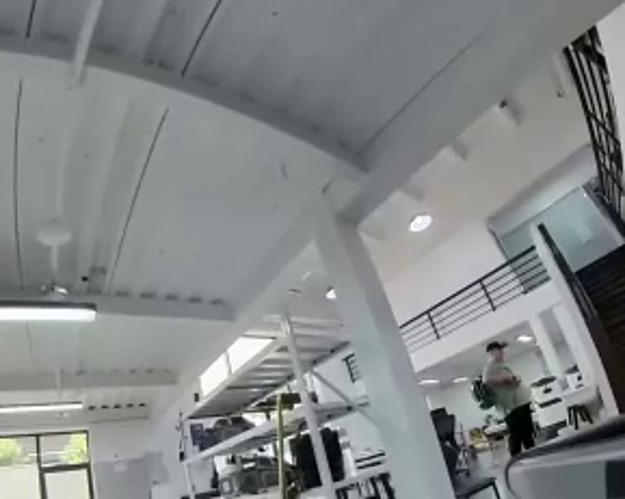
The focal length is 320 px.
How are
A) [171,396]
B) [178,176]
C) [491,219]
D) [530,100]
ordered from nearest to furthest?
1. [178,176]
2. [171,396]
3. [530,100]
4. [491,219]

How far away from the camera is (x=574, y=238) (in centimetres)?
728.3

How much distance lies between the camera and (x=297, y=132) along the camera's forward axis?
1867 millimetres

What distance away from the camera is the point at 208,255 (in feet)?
8.767

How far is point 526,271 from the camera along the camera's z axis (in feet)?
22.420

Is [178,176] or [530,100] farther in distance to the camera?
[530,100]

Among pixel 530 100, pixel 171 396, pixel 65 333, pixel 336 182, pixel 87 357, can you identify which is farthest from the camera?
pixel 530 100

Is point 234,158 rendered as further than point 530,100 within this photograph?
No

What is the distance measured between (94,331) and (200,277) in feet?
4.536

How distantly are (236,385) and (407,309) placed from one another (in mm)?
6523

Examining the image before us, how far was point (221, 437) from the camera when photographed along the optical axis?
2.310m

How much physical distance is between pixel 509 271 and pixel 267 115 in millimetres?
7206

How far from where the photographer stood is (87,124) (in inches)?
60.59

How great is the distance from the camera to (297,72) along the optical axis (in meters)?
1.748

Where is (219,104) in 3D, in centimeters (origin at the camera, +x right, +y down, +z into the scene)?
(-41.6, -69.9, 154.2)

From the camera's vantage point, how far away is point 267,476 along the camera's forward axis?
1831 mm

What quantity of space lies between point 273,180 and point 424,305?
257.74 inches

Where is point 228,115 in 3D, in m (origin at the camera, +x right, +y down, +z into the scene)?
(-0.386, -0.657, 1.583)

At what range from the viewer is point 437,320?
7454 mm

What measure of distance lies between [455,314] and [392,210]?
2802mm

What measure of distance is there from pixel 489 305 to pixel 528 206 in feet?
9.392

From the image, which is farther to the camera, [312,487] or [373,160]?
[373,160]

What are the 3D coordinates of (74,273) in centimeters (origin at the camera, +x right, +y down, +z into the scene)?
(-187.3, 7.4, 224.7)
